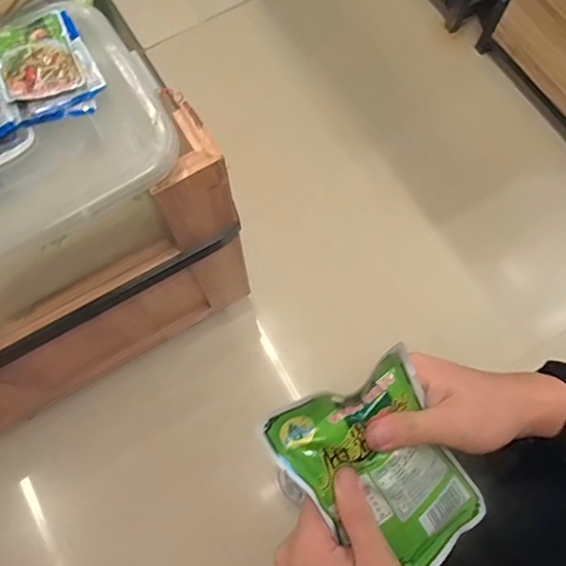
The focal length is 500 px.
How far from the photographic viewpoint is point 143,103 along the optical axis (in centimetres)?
70.7

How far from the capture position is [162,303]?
113.7cm

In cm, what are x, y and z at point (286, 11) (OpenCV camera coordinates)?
(1.2, -97.1, 175.5)

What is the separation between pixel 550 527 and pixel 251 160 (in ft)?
5.318

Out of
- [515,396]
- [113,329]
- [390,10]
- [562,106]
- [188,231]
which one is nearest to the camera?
[515,396]

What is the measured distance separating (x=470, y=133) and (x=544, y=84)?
0.323 m

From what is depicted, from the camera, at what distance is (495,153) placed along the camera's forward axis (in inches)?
76.46

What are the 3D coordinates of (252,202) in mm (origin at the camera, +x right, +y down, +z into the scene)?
(-122, -319, 1953)

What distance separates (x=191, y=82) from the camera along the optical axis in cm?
169.7

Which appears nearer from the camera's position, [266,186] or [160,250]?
[160,250]

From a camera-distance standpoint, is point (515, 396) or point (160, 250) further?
point (160, 250)

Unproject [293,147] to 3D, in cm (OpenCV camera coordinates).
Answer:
(3.9, -51.5, 188.1)

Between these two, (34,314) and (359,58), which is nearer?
(34,314)

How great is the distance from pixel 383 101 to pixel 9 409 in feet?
5.422

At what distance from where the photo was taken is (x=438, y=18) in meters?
1.785

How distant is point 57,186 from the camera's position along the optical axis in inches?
27.20

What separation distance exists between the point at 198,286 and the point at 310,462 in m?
0.909

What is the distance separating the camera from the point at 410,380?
326 mm

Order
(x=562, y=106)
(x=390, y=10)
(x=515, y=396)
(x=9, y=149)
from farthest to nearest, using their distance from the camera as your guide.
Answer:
1. (x=390, y=10)
2. (x=562, y=106)
3. (x=9, y=149)
4. (x=515, y=396)

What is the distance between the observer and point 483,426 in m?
0.327

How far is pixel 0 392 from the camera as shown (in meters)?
1.106

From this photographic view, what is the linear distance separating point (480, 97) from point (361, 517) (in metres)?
1.847

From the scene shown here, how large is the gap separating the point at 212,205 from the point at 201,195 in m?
0.047
